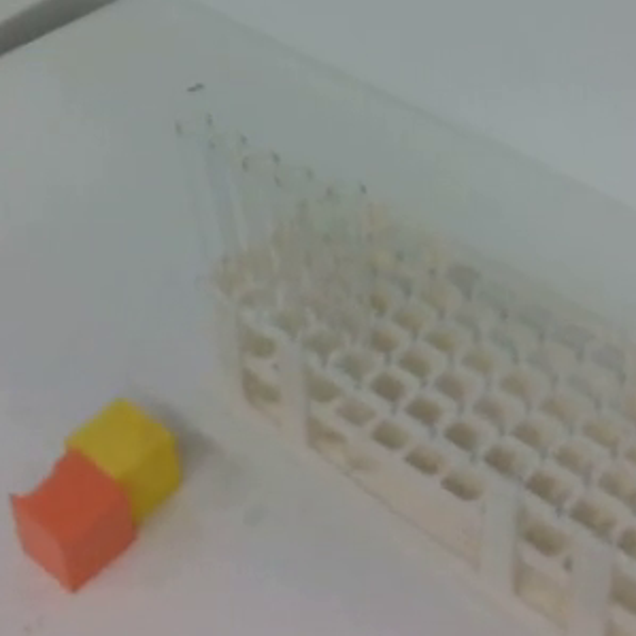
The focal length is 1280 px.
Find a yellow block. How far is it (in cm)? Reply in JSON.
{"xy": [124, 443], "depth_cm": 50.6}
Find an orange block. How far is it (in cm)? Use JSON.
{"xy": [73, 522], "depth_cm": 47.6}
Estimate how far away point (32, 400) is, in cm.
57.0
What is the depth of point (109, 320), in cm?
60.8
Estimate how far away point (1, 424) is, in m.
0.559
